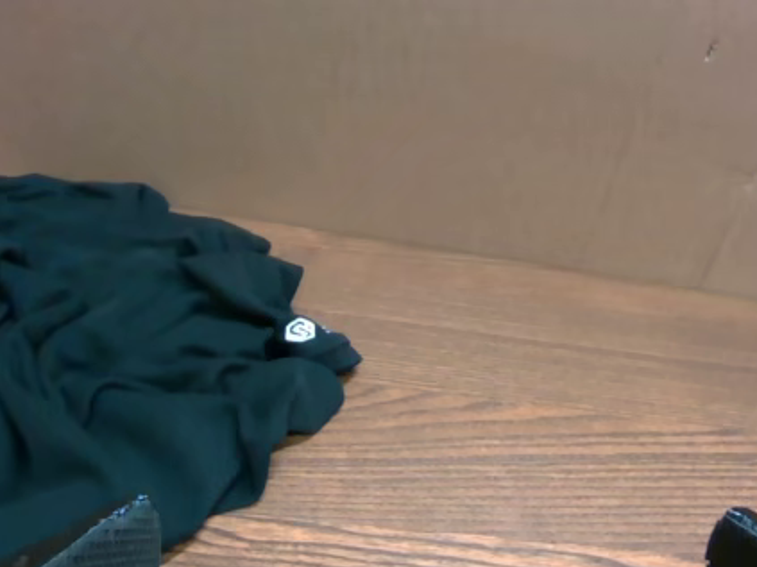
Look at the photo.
<question>How far away along the pointing direction is the black shirt @ (43, 374) from the gripper fingertips? Reply in plain English.</question>
<answer>I'd say 0.186 m.</answer>
<question>how far sideways is the black shirt @ (43, 374) from the tool tip
Reply in plain English.</question>
<answer>0.205 m left, roughly.</answer>
